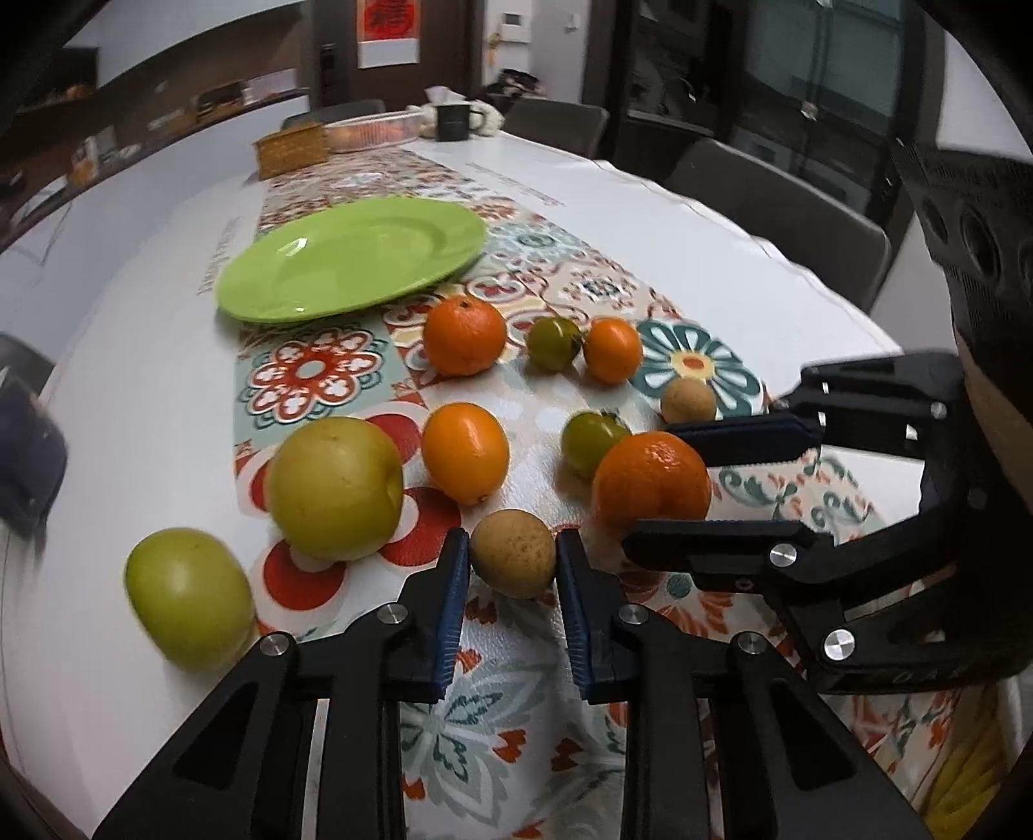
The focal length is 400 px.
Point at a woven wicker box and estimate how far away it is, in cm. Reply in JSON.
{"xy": [288, 150], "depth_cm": 57.6}
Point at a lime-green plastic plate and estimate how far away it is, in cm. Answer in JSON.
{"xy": [346, 258], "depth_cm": 27.9}
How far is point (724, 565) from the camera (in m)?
0.09
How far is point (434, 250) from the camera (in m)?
0.28
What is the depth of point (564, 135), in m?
0.69
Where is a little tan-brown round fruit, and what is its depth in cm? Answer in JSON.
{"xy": [511, 543], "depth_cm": 11.0}
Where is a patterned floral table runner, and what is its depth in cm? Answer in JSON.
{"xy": [511, 756], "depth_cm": 9.5}
